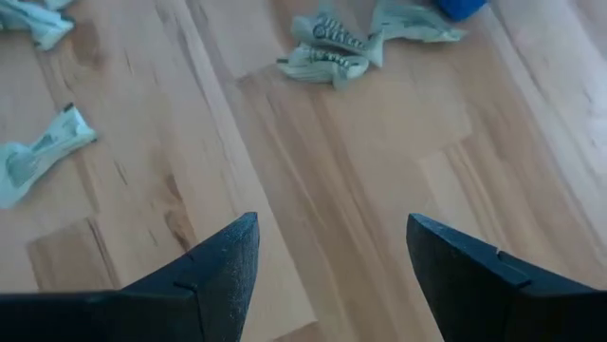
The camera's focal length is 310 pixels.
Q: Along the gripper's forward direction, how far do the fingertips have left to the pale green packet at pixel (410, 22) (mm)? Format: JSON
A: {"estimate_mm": 107}
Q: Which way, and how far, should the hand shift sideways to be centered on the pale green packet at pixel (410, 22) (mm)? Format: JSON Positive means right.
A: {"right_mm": 50}
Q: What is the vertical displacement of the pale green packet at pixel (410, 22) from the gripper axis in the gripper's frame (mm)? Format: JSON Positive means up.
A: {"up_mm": 75}
